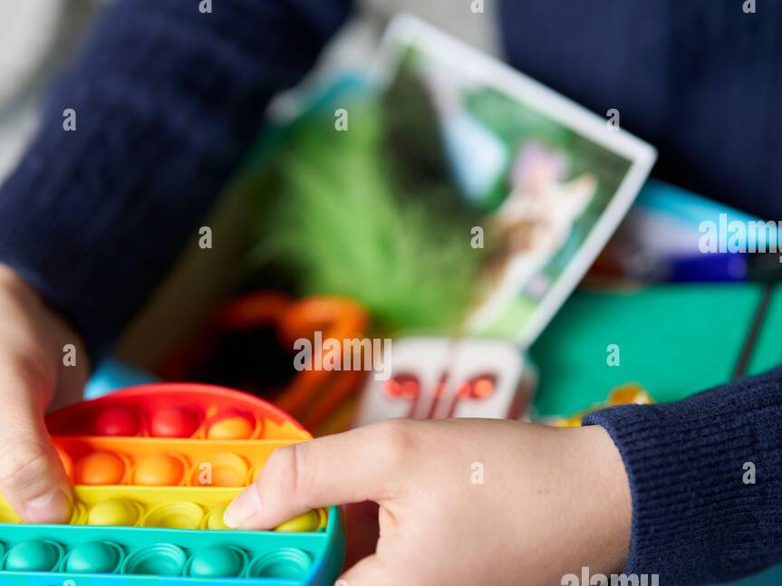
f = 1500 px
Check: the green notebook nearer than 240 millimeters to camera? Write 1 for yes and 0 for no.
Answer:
0
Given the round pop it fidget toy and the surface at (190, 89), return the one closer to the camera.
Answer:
the round pop it fidget toy
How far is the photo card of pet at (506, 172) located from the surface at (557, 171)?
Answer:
21 millimeters
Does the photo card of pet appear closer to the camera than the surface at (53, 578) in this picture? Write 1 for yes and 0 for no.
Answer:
0
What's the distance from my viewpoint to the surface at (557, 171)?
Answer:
570 millimeters
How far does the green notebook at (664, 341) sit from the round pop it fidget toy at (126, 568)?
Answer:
239 millimeters
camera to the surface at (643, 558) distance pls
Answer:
428 millimeters
